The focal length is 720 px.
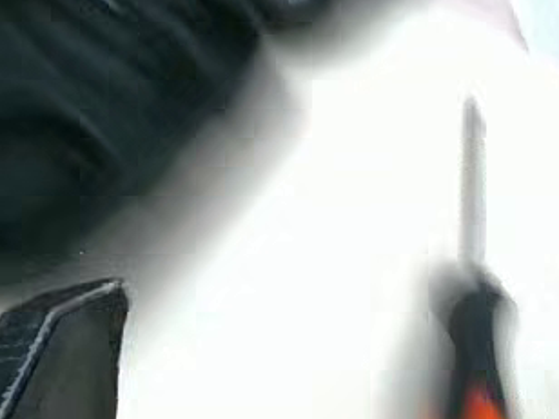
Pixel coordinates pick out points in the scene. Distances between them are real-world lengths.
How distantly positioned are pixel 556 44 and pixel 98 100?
0.199 m

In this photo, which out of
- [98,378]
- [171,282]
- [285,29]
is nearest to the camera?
[98,378]

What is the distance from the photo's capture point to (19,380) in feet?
0.214

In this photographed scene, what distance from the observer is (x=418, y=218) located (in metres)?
0.241

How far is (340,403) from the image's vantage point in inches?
7.72

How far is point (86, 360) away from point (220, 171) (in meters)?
0.157

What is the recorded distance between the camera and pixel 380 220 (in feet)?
0.780

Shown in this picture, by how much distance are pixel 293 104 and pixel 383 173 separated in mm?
41

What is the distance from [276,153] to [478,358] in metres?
0.095

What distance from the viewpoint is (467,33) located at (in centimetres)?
30.2

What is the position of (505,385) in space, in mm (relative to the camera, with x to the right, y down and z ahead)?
(68, 52, 206)

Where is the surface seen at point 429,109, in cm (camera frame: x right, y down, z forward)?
(5.7, -3.7, 27.3)

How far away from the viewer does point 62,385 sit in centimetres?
7.2

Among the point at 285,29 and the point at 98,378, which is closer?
the point at 98,378

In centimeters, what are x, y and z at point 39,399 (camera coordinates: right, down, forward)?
(-2.3, 1.8, 6.6)

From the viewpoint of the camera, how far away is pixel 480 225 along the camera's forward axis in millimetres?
244

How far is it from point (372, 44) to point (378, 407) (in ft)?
0.492

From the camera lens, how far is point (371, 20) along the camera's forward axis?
11.53 inches

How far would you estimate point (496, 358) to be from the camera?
0.212 meters

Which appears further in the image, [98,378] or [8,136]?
[8,136]

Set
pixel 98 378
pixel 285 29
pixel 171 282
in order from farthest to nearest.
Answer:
pixel 285 29 → pixel 171 282 → pixel 98 378

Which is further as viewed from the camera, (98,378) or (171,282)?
(171,282)

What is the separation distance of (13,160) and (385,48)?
0.493 ft
